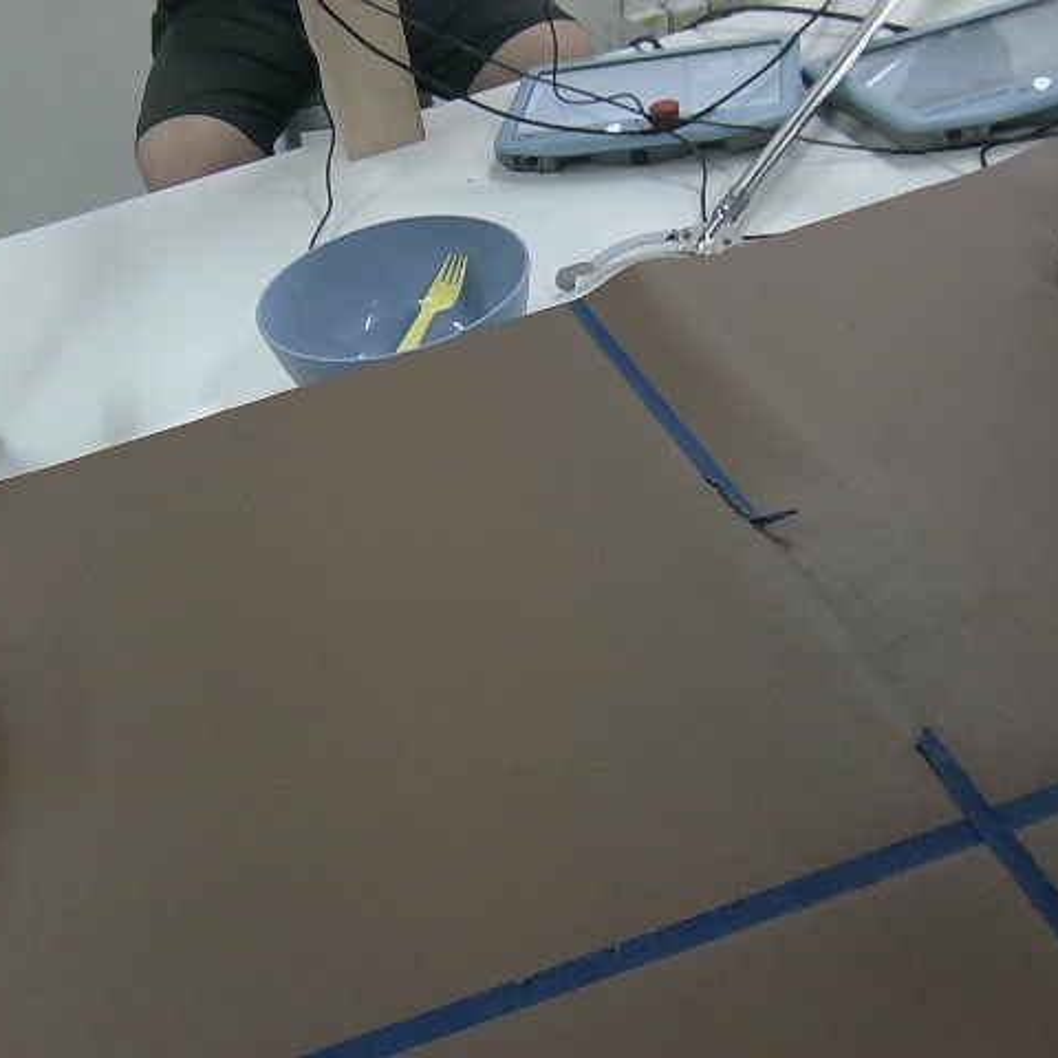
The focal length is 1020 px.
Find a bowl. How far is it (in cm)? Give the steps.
Location: (336, 314)
Edges: (260, 331), (524, 246)
Span in pixels = sqrt((524 - 260)**2 + (331 - 246)**2) = 277 px
Physical span ~ 19.5 cm
Distance = focal length * physical span / span in pixels = 1020 * 19.5 / 277 = 71.8 cm
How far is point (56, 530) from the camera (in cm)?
57.1
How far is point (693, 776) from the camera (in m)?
0.381
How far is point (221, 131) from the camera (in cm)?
122.4
